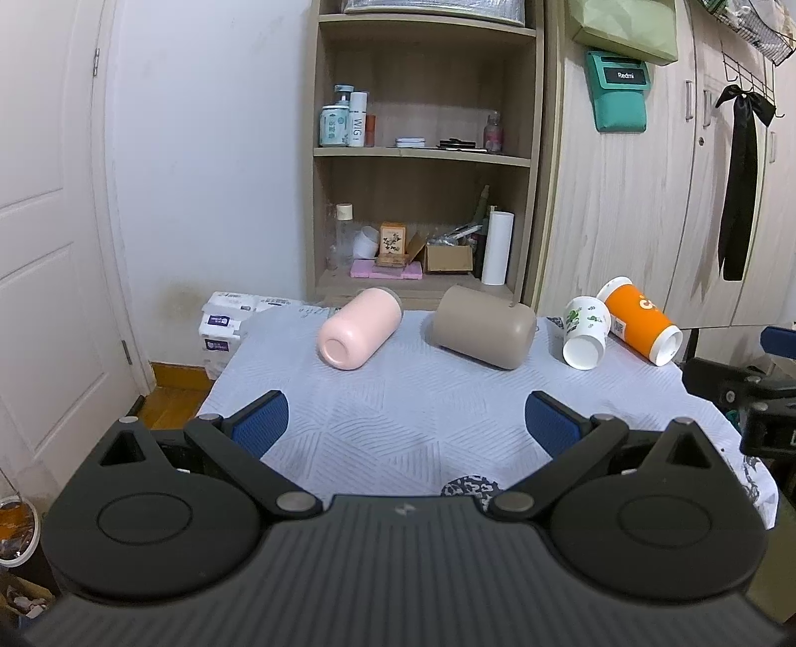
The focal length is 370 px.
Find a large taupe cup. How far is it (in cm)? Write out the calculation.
Location: (476, 324)
Opposite edges: (437, 311), (531, 342)
Span in the image = sqrt((531 - 437)**2 + (342 - 311)**2) = 99 px
True span ~ 11.2 cm
Distance from the camera = focal length * true span / span in the image = 370 * 11.2 / 99 = 41.9 cm
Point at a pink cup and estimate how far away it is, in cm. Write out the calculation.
Location: (357, 331)
Opposite edges: (342, 308), (380, 346)
Span in the image = sqrt((380 - 342)**2 + (346 - 308)**2) = 54 px
True span ~ 5.9 cm
Distance from the camera = focal length * true span / span in the image = 370 * 5.9 / 54 = 40.4 cm
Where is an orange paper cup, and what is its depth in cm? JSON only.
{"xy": [640, 324], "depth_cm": 44.1}
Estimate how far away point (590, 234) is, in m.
0.720
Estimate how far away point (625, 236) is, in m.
0.720
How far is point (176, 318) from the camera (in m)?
1.244
